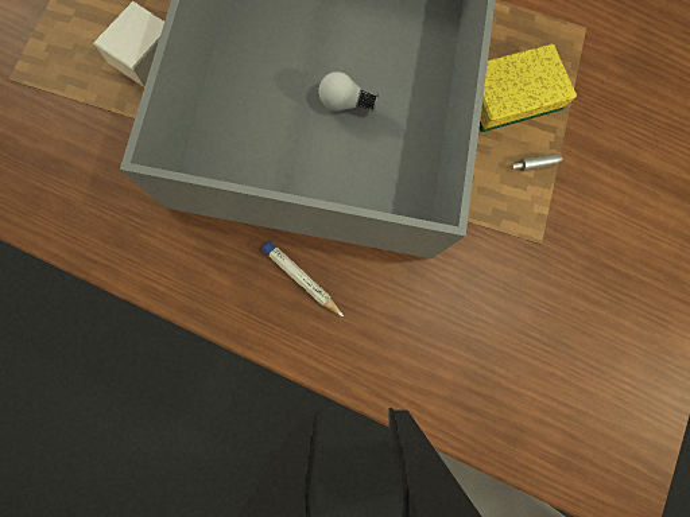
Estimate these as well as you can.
[INFO] the point at x=309, y=217 observed depth: 315 mm
[INFO] distance camera to the block at x=131, y=42: 362 mm
[INFO] the pencil at x=299, y=276 depth (from camera): 356 mm
[INFO] the point at x=635, y=151 observed depth: 412 mm
[INFO] the plug at x=537, y=162 depth value: 388 mm
[INFO] the bulb at x=344, y=93 depth: 364 mm
[INFO] the sponge at x=524, y=88 depth (from camera): 386 mm
[INFO] which nearer the point at x=481, y=4 or the point at x=334, y=210: The point at x=334, y=210
